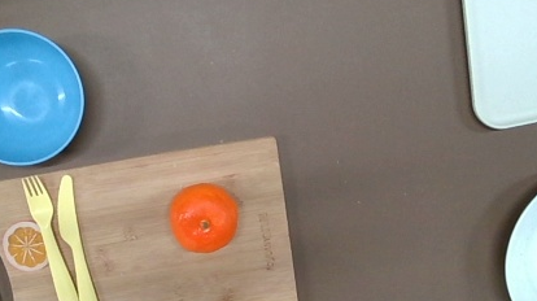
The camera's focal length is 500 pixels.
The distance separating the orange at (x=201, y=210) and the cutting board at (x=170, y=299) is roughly 135 millimetres.
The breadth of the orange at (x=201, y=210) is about 69 millimetres.
